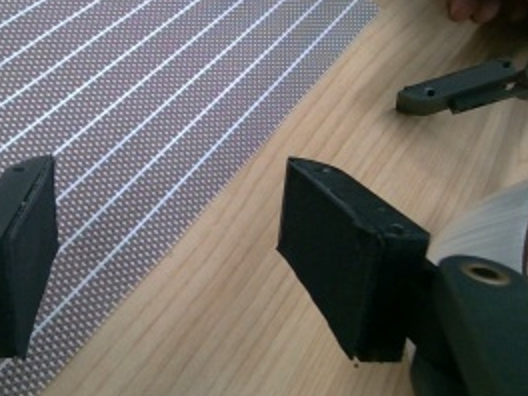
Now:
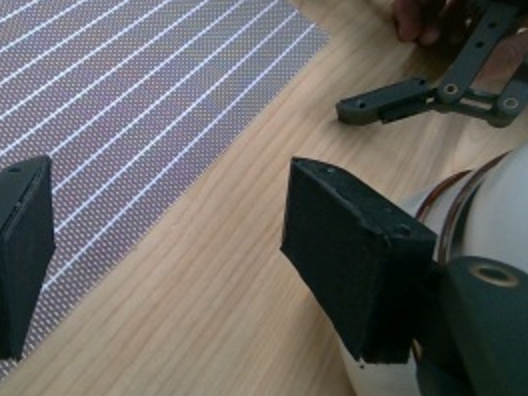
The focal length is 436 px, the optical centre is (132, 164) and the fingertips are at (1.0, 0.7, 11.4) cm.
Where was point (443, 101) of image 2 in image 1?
out of view
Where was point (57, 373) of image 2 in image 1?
out of view
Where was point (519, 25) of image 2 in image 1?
out of view
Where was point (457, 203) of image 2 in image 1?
out of view
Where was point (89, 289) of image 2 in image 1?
[117, 302]
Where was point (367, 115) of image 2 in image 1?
[435, 104]
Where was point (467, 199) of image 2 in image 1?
out of view
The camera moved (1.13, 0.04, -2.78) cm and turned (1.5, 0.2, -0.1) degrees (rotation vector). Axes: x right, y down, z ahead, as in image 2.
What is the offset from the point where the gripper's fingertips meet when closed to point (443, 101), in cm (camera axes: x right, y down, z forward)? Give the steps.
Match in image 1: out of view, so can't triangulate
Depth ≈ 19.8 cm
Right of the camera ≈ 14.3 cm
Down from the camera ≈ -2.9 cm
From the fingertips = (right, down, depth) - fingertips = (14.3, -2.9, 19.8) - (1.0, 0.7, 11.4) = (13.3, -3.6, 8.4) cm
Is that point where the fingertips would close? no
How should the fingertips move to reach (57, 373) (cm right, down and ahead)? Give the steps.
Match in image 1: out of view, so can't triangulate
Depth ≈ 15.3 cm
Right of the camera = (x - centre x) × depth / focal length = (57 - 132) × 15.3 / 436 = -2.6 cm
Down from the camera = (y - centre y) × depth / focal length = (373 - 164) × 15.3 / 436 = 7.3 cm
From the fingertips = (right, down, depth) - fingertips = (-2.6, 7.3, 15.3) - (1.0, 0.7, 11.4) = (-3.6, 6.6, 3.9) cm
Is that point where the fingertips would close? no
